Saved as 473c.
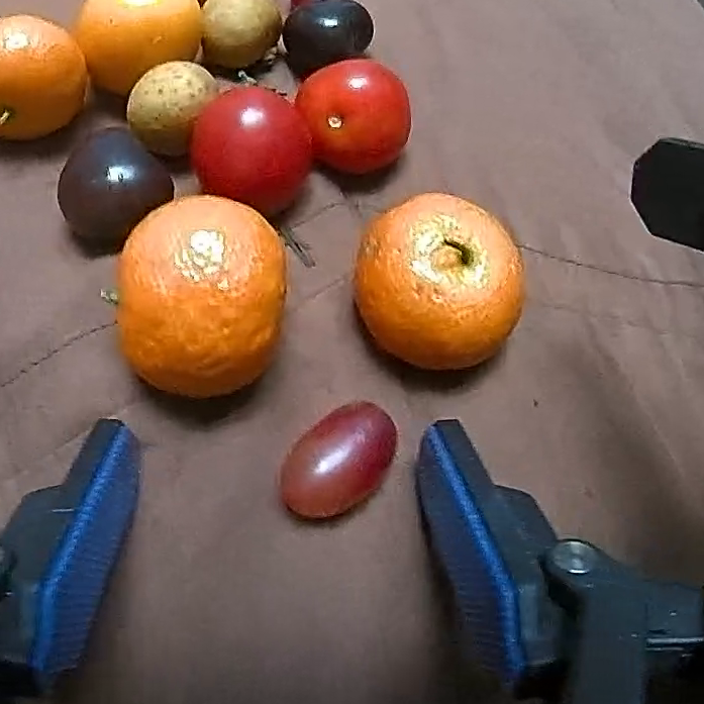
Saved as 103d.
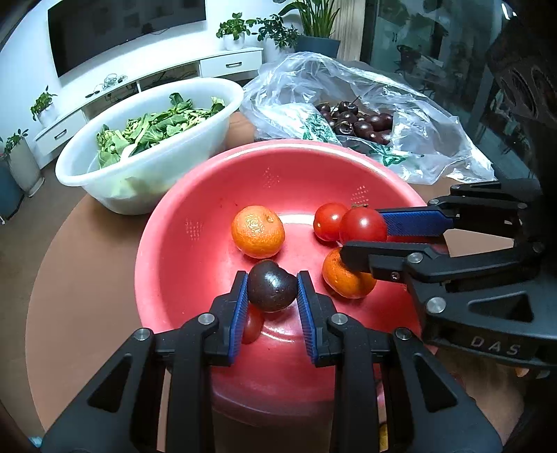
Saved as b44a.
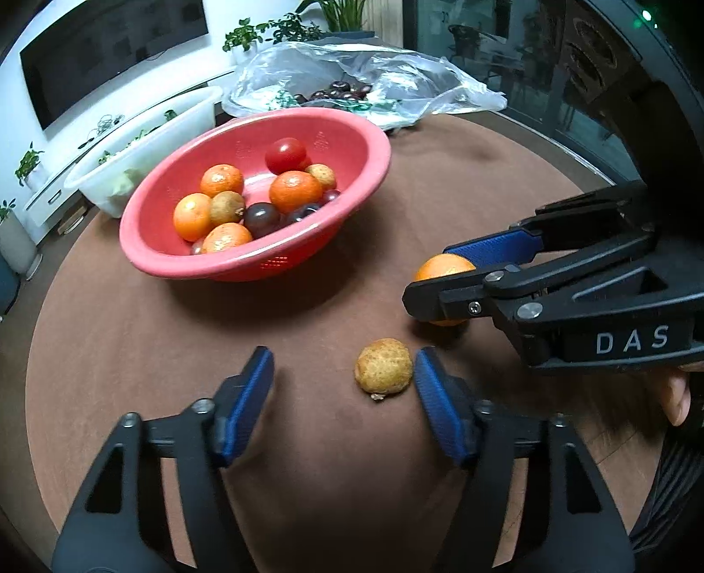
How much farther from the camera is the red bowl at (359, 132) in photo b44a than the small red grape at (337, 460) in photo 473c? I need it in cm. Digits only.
5.8
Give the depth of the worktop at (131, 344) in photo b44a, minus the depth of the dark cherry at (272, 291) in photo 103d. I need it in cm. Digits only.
4.0
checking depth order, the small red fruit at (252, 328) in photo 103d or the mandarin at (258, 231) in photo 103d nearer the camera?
small red fruit
